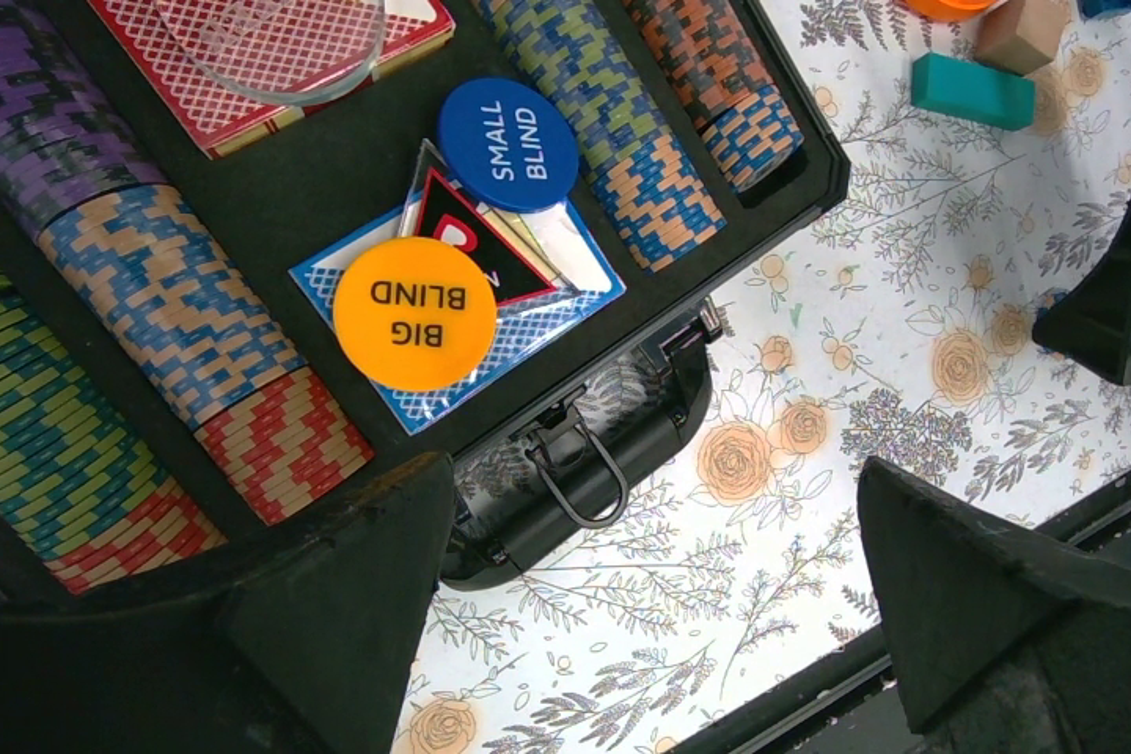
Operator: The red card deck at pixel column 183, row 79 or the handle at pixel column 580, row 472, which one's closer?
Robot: the red card deck
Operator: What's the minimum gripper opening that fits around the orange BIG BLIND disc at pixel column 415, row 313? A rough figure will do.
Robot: approximately 5 centimetres
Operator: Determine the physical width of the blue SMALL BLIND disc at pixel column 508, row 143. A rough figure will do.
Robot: approximately 5 centimetres
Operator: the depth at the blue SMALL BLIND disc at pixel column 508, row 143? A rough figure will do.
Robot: approximately 22 centimetres
